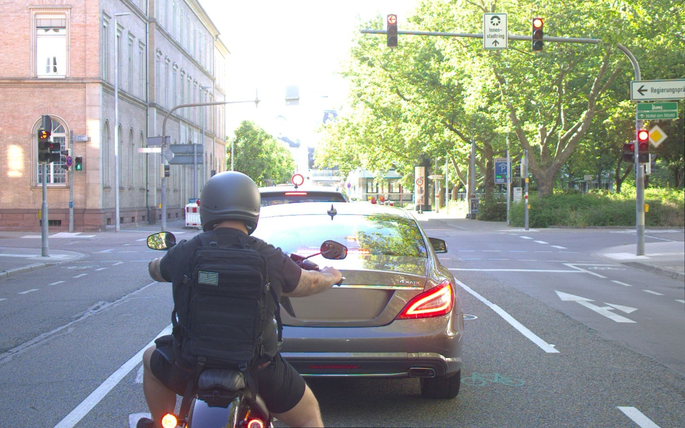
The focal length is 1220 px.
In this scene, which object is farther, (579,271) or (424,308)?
(579,271)

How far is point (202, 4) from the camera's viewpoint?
75771mm

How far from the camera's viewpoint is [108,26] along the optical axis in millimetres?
48229

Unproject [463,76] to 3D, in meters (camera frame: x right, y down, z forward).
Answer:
(6.10, -6.57, 60.57)

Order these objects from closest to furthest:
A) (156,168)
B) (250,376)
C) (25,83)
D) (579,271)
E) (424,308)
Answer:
(250,376) < (424,308) < (579,271) < (25,83) < (156,168)

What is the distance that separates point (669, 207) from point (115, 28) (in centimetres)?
2455

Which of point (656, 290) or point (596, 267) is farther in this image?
point (596, 267)

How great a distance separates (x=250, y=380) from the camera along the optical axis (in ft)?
15.7

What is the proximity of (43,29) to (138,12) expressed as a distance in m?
3.80

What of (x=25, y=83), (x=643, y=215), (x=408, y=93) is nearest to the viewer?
(x=25, y=83)

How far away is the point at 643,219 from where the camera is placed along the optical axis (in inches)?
2041

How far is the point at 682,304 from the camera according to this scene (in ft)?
58.0

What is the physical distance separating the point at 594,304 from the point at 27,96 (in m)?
35.5

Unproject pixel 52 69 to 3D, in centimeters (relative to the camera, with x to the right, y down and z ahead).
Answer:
(-1148, -557, 4876)

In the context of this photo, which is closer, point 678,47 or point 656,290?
point 656,290

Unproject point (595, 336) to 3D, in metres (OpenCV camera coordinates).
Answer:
(2.79, 1.37, 13.36)

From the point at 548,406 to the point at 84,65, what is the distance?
137 feet

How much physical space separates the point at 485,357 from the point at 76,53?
39.9 m

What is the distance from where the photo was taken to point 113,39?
4902 cm

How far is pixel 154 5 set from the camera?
2354 inches

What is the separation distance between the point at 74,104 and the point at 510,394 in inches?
1621

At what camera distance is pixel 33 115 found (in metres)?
48.3

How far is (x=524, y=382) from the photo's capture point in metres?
9.94
